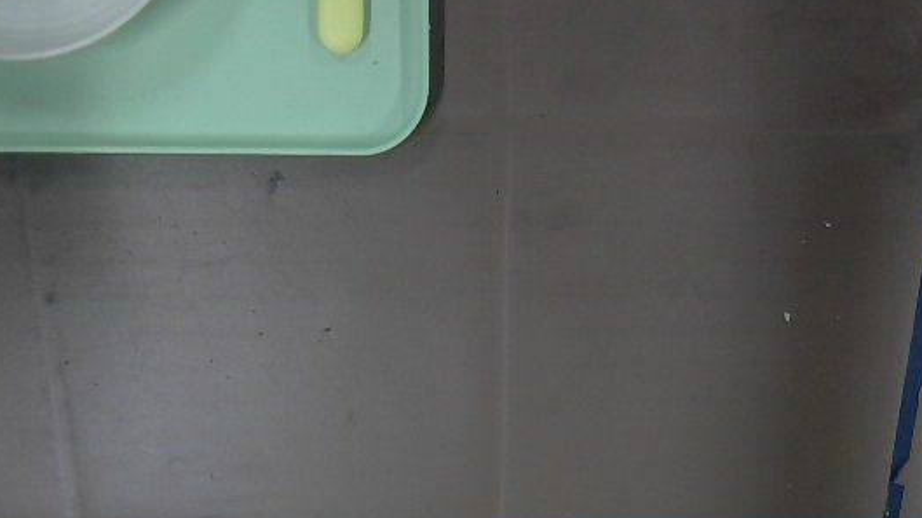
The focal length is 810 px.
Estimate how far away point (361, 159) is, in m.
0.42
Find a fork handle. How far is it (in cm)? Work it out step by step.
Pixel: (338, 6)
Edges: (318, 3), (365, 3)
Apparent size = 365 - 318 = 47 px
Real size ≈ 2.3 cm
Distance from the camera = focal length × real size / apparent size = 810 × 2.3 / 47 = 39.6 cm
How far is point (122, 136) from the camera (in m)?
0.41
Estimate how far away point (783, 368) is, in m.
0.45
